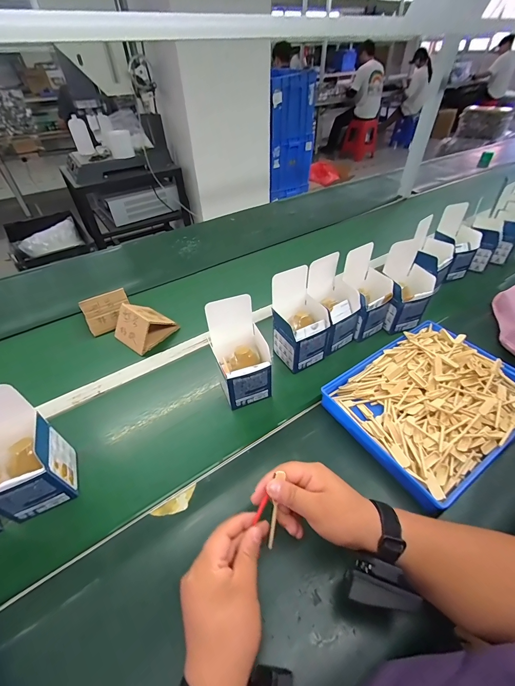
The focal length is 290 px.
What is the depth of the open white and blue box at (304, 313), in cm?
57.3
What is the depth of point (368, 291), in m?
0.581
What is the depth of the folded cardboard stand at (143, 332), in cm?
66.7
